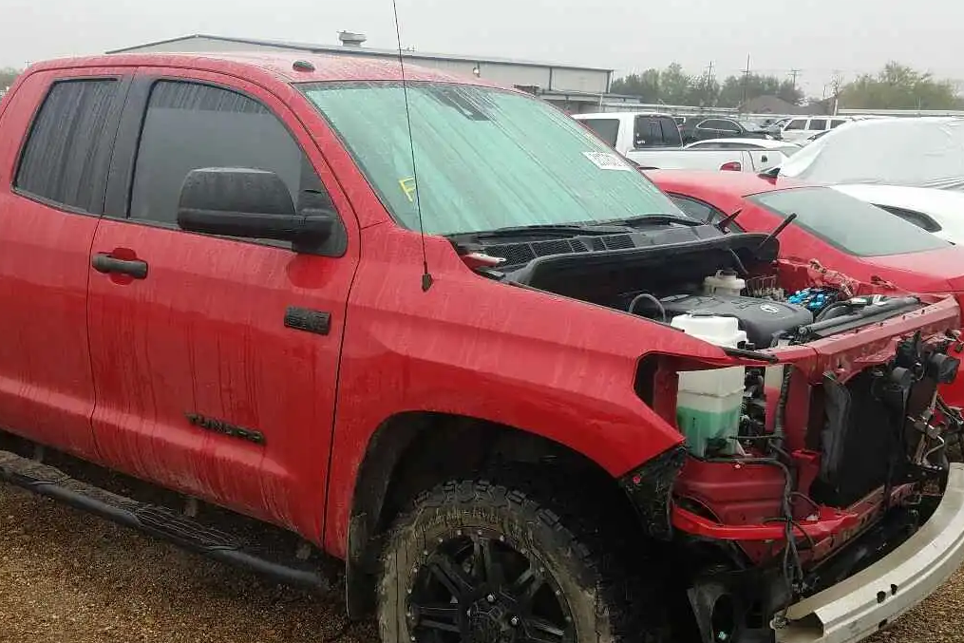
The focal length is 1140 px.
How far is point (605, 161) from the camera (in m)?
4.297
